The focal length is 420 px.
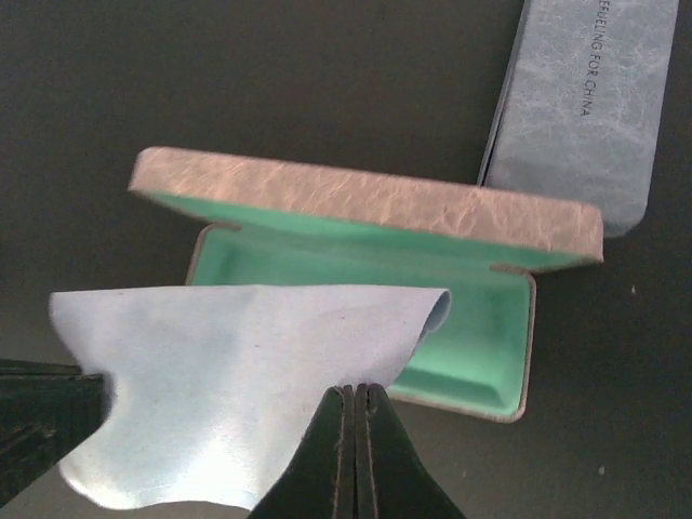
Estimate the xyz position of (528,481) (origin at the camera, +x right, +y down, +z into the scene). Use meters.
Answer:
(0.083, 0.098, 0.185)

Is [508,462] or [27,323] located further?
[27,323]

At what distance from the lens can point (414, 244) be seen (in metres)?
0.172

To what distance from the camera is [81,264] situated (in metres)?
0.234

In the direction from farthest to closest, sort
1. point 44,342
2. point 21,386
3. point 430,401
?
1. point 44,342
2. point 430,401
3. point 21,386

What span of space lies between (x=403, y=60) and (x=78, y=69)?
0.205 metres

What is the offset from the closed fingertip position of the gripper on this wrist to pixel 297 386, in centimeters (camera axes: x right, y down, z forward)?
(-1.4, -0.1, 1.2)

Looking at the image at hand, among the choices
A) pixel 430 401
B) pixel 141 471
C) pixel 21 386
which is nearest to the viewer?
pixel 21 386

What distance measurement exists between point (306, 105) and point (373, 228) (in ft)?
0.424

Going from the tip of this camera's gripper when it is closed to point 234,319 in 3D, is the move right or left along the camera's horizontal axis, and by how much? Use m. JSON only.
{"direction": "left", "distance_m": 0.032}

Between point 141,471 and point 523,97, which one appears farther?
point 523,97

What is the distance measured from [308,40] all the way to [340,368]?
0.219 metres

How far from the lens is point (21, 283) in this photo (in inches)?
9.26

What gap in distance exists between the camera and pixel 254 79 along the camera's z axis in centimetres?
25.0

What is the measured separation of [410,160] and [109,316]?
164 mm

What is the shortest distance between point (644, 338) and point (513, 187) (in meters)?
0.096

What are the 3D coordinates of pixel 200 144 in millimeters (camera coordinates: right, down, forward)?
(-81, -67, 243)

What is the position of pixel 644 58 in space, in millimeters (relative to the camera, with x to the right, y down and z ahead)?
(138, -92, 190)

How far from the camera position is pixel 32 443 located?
0.344ft

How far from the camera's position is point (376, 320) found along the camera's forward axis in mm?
102

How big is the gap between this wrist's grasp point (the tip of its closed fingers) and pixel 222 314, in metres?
0.046

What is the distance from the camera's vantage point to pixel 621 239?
0.673 ft

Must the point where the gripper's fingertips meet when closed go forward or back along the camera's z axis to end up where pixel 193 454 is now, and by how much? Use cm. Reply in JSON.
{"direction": "forward", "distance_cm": 2.4}

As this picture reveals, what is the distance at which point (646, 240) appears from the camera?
204 mm

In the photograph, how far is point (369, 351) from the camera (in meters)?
0.100

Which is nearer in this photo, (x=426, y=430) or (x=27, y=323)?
(x=426, y=430)

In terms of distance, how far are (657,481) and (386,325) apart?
16.9 centimetres
